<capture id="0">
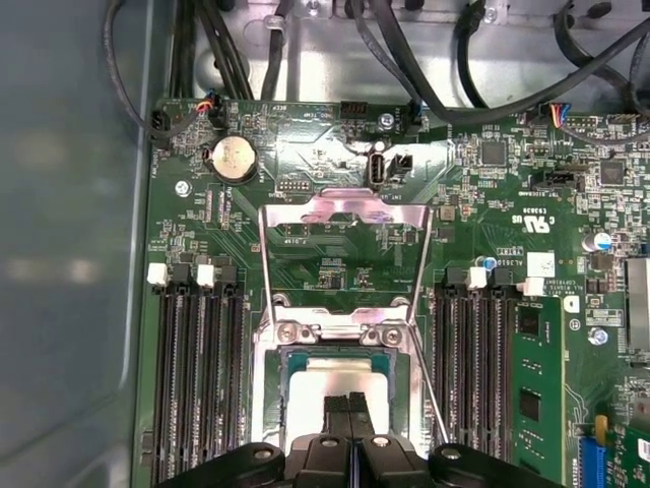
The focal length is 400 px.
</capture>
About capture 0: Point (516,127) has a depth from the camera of 19.4cm.
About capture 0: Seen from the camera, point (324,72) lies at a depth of 20.8cm.
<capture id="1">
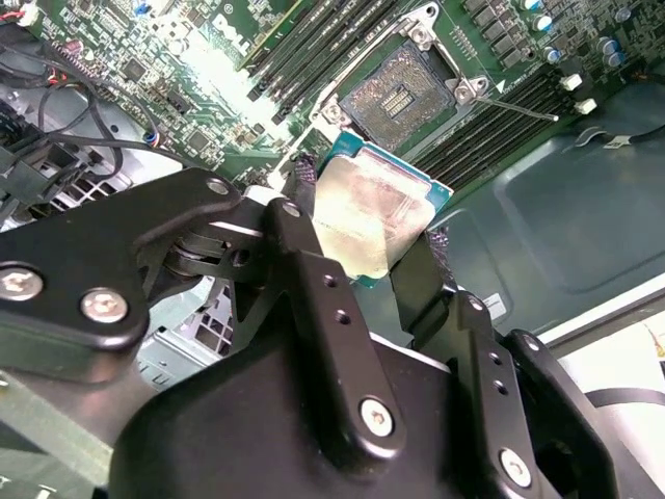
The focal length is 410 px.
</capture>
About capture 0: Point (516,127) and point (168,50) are 17.9cm apart.
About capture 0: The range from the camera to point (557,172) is 18.0cm.
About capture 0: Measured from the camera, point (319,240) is 18.7cm away.
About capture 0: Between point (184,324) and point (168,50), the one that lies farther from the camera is point (168,50).
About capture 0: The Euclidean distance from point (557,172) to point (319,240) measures 11.2cm.
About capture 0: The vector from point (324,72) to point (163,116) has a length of 8.4cm.
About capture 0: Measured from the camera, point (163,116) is 18.0cm away.
